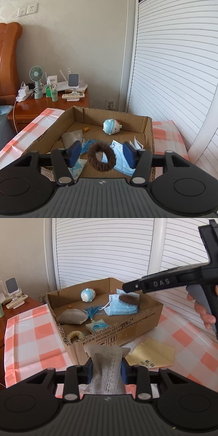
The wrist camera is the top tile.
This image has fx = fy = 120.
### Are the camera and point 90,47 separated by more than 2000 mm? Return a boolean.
false

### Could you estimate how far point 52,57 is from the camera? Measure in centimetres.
80.7

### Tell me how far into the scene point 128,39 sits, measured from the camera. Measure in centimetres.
83.9

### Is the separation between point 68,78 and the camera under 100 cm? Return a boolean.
true

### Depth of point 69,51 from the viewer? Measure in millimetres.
819

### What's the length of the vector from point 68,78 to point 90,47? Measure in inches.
12.6

